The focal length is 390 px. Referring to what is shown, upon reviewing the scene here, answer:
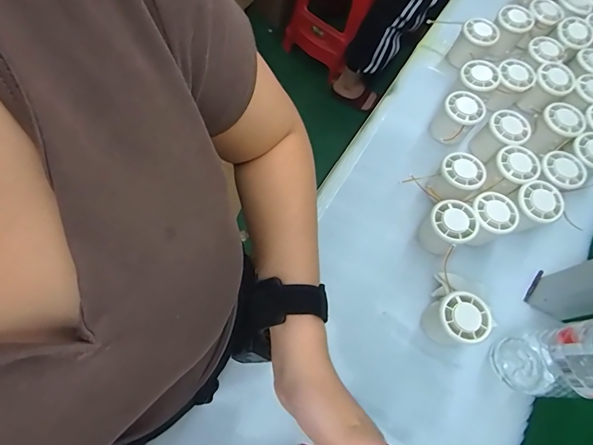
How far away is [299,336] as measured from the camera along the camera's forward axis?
0.856 ft

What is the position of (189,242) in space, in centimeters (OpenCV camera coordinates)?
(-5.3, 1.0, 18.6)

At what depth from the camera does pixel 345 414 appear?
0.774 ft

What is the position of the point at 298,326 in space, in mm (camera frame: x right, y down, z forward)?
(0, 71, 264)

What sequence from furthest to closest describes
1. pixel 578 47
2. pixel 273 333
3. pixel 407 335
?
pixel 578 47, pixel 407 335, pixel 273 333

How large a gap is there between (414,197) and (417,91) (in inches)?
8.07

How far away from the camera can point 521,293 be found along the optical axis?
0.521 metres

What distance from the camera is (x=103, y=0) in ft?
0.431

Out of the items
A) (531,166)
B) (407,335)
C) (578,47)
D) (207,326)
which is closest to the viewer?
(207,326)

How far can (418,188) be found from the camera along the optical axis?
21.19 inches

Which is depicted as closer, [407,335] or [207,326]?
[207,326]

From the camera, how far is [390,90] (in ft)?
2.106

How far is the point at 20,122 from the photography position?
12.9 cm

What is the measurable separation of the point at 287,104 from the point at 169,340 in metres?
0.207

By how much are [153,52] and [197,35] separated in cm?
3.1

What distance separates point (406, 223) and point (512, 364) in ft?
0.665

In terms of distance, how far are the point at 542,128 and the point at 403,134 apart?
19.2 cm

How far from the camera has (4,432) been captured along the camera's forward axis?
151 mm

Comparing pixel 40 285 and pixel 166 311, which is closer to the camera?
pixel 40 285

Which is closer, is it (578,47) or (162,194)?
(162,194)

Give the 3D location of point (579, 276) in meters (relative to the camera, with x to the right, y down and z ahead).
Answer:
(0.313, 0.060, 0.464)

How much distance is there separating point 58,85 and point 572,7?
2.687 ft

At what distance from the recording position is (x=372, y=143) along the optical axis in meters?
0.576
